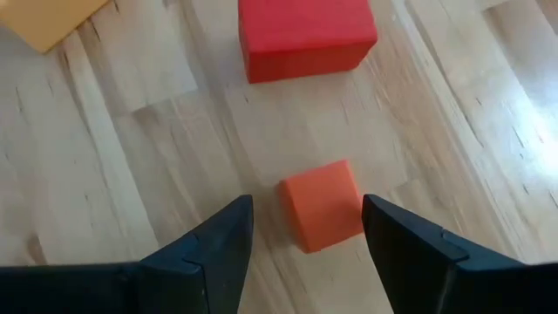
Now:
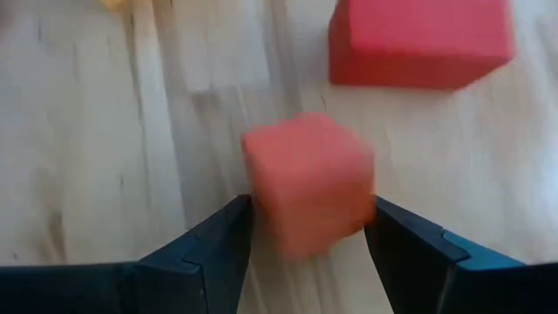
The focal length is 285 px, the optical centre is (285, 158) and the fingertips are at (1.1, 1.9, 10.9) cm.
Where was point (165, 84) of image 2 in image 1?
[107, 109]
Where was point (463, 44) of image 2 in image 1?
[341, 32]
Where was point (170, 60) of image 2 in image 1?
[108, 89]
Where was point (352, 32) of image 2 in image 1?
[249, 39]
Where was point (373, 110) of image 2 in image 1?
[290, 99]
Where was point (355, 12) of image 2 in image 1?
[248, 21]
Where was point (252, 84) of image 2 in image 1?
[184, 95]
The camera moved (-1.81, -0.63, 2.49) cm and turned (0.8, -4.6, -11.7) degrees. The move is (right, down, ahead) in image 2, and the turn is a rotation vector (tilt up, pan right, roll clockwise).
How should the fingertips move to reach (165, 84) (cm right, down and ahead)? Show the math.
In image 1: (107, 109)
Lens distortion: small
With the camera's turn undone = (107, 109) rotated by (-0.8, 4.6, 11.7) degrees = (150, 84)
Disparity in x = 150 - 165 = -15 px
Pixels from centre = 150 - 285 = -135 px
Depth = (focal length · move right - pixels from centre · move ahead) / disparity = (285 · (-1.81) - (-135) · 2.49) / (-15) = (-515.85 - (-336.15)) / (-15) = -179.7 / (-15) = 12.0 cm
Right of the camera = (x - centre x) · depth / focal length = (165 - 285) · 12.0 / 285 = -5.1 cm
Down from the camera = (y - centre y) · depth / focal length = (84 - 158) · 12.0 / 285 = -3.1 cm
From the fingertips = (right, down, depth) - fingertips = (-5.1, -3.1, 12.0) - (1.1, 1.9, 10.9) = (-6.2, -5.0, 1.1) cm
Between the fingers? no
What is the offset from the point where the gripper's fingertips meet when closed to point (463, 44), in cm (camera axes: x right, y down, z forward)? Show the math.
In image 1: (341, 32)
Lens distortion: small
With the camera's turn undone = (341, 32) rotated by (-0.8, 4.6, 11.7) degrees = (389, 50)
Disparity in x = 389 - 463 = -74 px
Pixels from centre = 389 - 285 = 104 px
Depth = (focal length · move right - pixels from centre · move ahead) / disparity = (285 · (-1.81) - 104 · 2.49) / (-74) = (-515.85 - 258.96) / (-74) = -774.81 / (-74) = 10.5 cm
Right of the camera = (x - centre x) · depth / focal length = (463 - 285) · 10.5 / 285 = 6.6 cm
Down from the camera = (y - centre y) · depth / focal length = (44 - 158) · 10.5 / 285 = -4.2 cm
From the fingertips = (right, down, depth) - fingertips = (6.6, -4.2, 10.5) - (1.1, 1.9, 10.9) = (5.5, -6.1, -0.4) cm
Between the fingers? no
